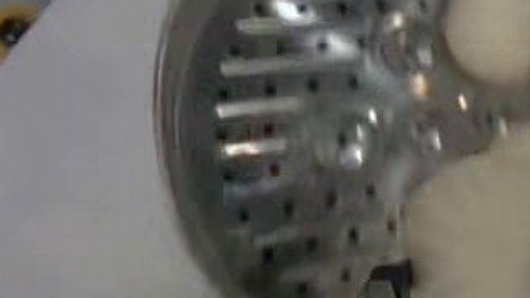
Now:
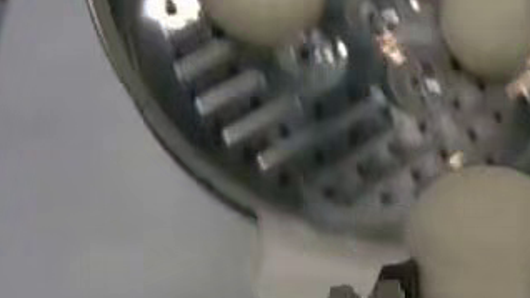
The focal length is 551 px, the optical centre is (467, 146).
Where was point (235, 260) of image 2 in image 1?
[183, 285]
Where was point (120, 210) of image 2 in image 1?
[97, 191]
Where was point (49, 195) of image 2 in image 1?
[36, 149]
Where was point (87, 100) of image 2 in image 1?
[119, 73]
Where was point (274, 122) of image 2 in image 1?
[283, 196]
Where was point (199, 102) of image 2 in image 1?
[221, 149]
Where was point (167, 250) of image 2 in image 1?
[122, 248]
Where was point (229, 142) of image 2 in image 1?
[231, 199]
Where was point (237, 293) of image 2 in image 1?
out of view
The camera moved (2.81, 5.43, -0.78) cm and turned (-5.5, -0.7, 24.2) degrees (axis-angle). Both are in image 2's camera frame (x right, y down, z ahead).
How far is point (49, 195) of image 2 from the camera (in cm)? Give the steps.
Match in image 1: (36, 149)
Lens distortion: too large to triangulate
Depth by eye ≈ 40.5 cm
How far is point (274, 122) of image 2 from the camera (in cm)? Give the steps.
Match in image 1: (283, 196)
Lens distortion: small
Without the rotation = (283, 196) rotated by (5.5, 0.7, -24.2) degrees = (317, 213)
Parallax in y = 213 - 122 = 91 px
Pixels from centre = 213 - 146 = 67 px
Depth = (focal length * move down - pixels from centre * move ahead) / parallax = (551 * 5.43 - 67 * (-0.78)) / 91 = (2991.93 - (-52.26)) / 91 = 3044.19 / 91 = 33.5 cm
